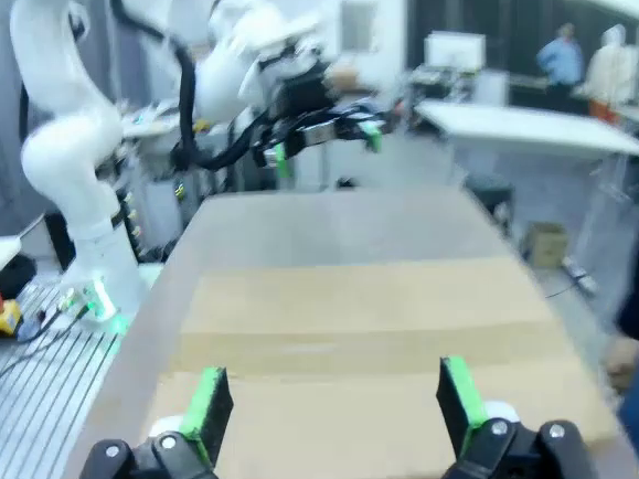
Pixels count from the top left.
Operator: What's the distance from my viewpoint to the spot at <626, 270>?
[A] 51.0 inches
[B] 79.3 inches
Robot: [B]
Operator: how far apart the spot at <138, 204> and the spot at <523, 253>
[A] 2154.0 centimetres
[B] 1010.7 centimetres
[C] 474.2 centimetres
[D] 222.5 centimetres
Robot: [D]
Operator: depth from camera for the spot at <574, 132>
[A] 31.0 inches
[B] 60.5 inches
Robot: [B]
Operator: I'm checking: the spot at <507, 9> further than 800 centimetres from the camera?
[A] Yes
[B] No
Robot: [B]
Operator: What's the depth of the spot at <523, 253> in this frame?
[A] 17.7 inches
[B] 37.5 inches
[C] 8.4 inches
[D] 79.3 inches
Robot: [D]
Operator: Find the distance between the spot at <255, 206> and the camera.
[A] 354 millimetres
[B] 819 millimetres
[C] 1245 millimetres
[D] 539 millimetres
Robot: [B]
